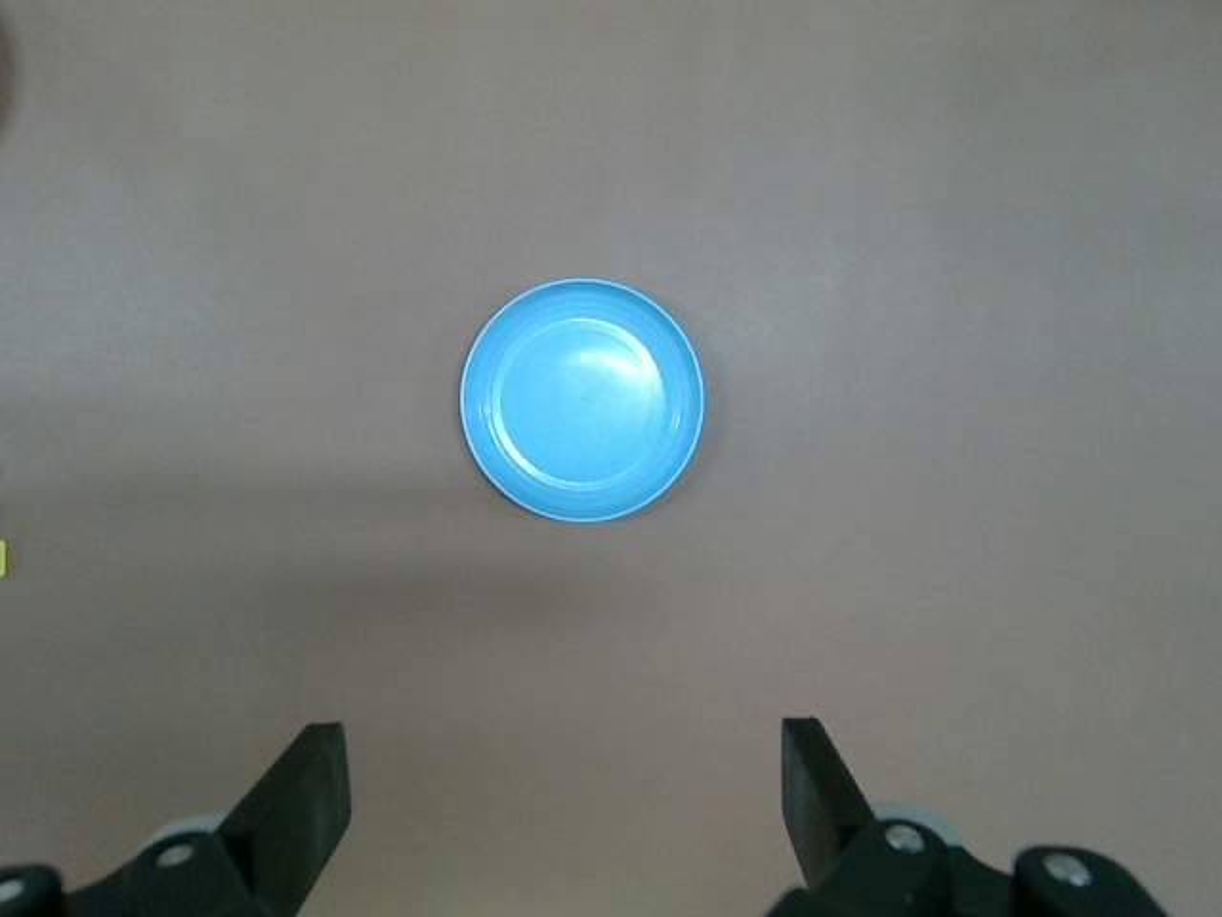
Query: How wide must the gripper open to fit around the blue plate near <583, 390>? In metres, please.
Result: Something like 0.197 metres.
